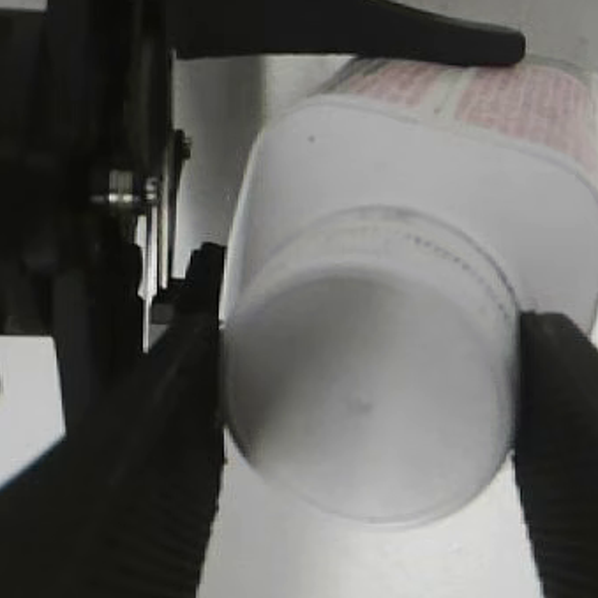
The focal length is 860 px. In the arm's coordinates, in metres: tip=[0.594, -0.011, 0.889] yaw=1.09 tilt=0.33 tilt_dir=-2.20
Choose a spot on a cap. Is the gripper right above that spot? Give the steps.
Cap: at (364, 388)
Where the gripper would land: (373, 380)
Gap right in the image ≈ 0.001 m
Gap up in the image ≈ 0.004 m
Image right, in the arm's axes = (cos(yaw), sin(yaw)) = (cos(1.09), sin(1.09)) = (0.462, 0.887)
Image up, in the arm's axes = (-sin(yaw), cos(yaw)) = (-0.887, 0.462)
Move = gap right × image right + gap up × image up = 0.001 × (0.462, 0.887) + 0.004 × (-0.887, 0.462) = (-0.003, 0.003) m
Target = tip + move = (0.594, -0.011) + (-0.003, 0.003) = (0.591, -0.008) m
Distance to move = √((-0.003)² + 0.003²) = 0.004 m
Lined up (within 0.02 m)? 0.004 < 0.02, so yes
